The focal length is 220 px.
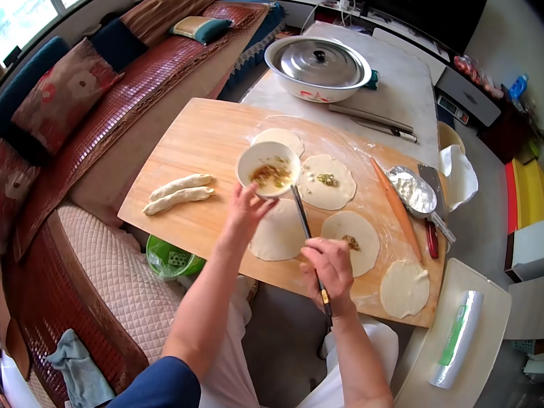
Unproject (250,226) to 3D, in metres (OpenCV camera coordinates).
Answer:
(-0.041, 0.042, 0.420)

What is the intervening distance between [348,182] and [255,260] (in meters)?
0.32

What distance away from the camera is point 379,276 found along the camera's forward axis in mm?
479

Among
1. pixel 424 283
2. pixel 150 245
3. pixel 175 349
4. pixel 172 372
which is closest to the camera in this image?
pixel 172 372

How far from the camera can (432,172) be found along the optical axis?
23.38 inches

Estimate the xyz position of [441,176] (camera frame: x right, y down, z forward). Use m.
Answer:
(0.573, -0.103, 0.594)

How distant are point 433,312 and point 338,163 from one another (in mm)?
500

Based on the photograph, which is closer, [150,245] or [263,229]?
[263,229]

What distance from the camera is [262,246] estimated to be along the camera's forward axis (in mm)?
508

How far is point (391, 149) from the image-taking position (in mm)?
633

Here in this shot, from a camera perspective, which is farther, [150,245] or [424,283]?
[150,245]

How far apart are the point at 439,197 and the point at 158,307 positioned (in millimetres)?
919

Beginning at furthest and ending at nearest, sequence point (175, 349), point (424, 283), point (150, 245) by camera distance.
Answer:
point (150, 245) → point (424, 283) → point (175, 349)

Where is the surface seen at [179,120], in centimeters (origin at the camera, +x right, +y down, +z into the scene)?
(-30.7, -28.5, 67.0)

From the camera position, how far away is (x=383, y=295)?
1.512 feet

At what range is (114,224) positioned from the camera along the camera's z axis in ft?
2.81

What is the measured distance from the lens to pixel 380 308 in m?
0.45

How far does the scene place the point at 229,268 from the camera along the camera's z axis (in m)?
0.38

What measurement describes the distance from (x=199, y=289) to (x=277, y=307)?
0.68m

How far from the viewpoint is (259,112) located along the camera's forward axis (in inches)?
26.91

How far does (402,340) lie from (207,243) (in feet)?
2.19

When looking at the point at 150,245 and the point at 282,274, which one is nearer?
the point at 282,274

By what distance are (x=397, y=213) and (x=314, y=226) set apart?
231mm
